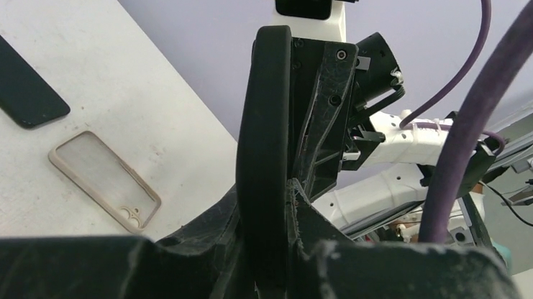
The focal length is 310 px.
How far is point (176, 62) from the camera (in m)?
0.769
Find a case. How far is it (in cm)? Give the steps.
Pixel: (107, 190)
Edges: (65, 142), (151, 218)
Size in pixels = √((151 − 65)² + (218 − 142)²) = 115 px
Real size ≈ 15.0 cm
Distance = focal length × real size / size in pixels = 310 × 15.0 / 115 = 40.4 cm
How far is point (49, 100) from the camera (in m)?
0.400
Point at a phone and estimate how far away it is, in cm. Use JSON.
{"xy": [265, 100], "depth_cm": 8.5}
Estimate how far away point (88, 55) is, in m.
0.513
